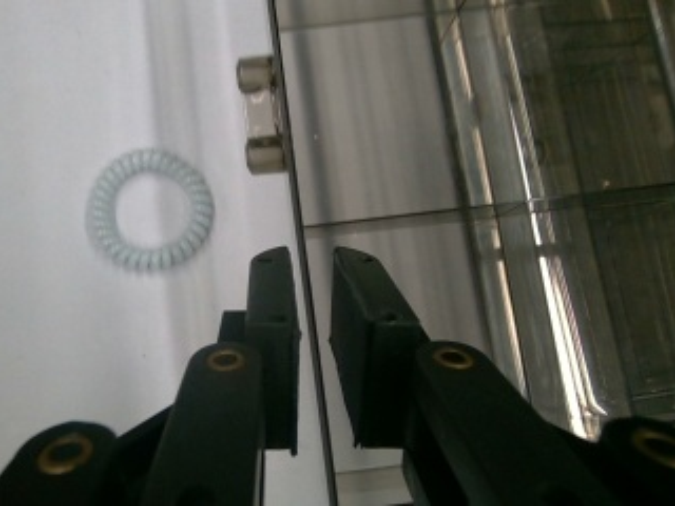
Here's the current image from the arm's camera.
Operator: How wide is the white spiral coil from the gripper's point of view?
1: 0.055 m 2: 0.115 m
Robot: 1
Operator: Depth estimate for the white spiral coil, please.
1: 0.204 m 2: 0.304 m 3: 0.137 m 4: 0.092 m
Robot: 1
